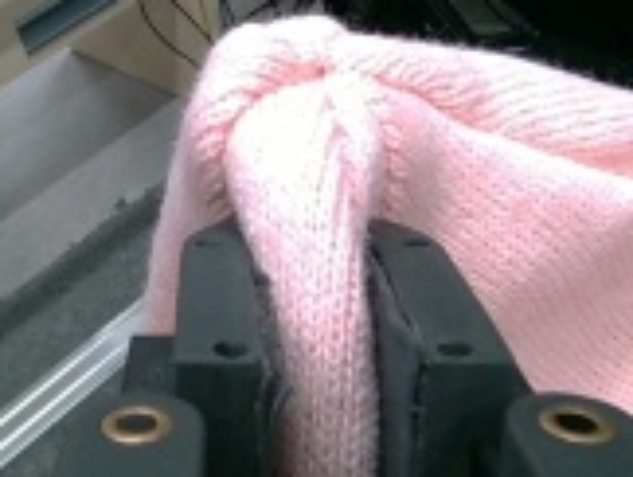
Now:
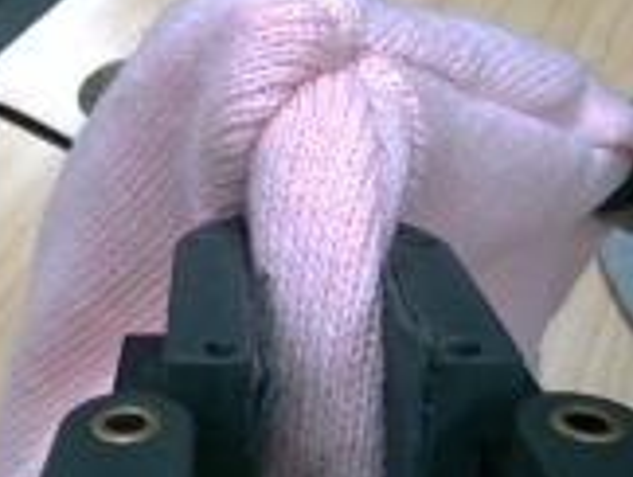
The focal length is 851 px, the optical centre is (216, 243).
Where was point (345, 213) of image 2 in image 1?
moved
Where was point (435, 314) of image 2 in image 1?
on the gripper
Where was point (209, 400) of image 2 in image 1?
on the gripper
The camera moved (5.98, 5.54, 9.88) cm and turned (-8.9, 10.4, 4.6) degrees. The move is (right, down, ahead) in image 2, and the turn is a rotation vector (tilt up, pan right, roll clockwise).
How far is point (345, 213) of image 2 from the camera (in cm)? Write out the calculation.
Match in image 1: it moved, so can't triangulate
Depth ≈ 9.2 cm
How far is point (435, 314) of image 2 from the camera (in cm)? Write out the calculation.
Match in image 1: it moves with the camera, so can't triangulate
Depth ≈ 8.3 cm
